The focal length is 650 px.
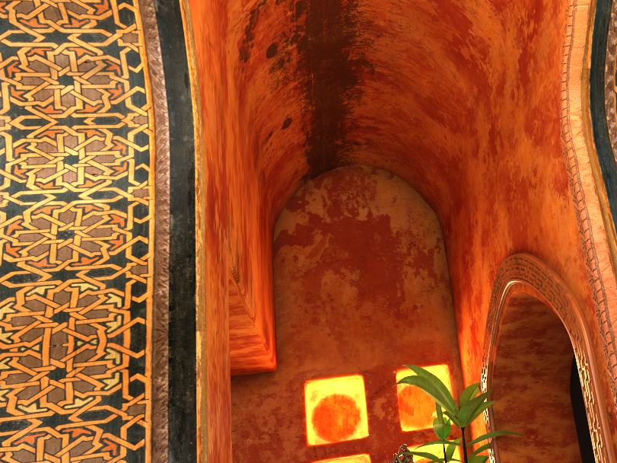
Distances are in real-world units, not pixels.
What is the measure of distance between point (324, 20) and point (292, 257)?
301 centimetres

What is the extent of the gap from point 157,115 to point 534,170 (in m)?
2.43

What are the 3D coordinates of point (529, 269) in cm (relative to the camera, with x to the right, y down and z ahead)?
(158, 27, 450)

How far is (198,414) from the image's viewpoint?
305 centimetres

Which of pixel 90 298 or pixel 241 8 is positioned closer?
pixel 90 298

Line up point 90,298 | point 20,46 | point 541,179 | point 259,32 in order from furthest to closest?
point 259,32, point 541,179, point 20,46, point 90,298

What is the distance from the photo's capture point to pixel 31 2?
3475mm

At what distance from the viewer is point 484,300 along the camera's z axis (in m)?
6.08

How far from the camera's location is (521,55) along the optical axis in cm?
456

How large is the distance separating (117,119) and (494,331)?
142 inches

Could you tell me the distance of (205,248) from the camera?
3.36 m

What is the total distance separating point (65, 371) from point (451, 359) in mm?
5093

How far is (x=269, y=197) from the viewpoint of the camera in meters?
7.47

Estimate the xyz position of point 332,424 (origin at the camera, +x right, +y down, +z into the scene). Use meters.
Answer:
(0.32, 2.34, 7.97)

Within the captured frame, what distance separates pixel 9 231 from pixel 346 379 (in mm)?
4848

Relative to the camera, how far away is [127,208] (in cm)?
344

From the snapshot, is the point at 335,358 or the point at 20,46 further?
the point at 335,358

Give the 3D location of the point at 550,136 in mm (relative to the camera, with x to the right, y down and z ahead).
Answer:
(1540, -636, 4058)

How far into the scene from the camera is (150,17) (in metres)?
3.49

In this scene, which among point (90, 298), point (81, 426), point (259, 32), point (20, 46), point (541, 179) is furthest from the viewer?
point (259, 32)

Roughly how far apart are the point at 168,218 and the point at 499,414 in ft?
13.0

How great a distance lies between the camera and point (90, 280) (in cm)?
331
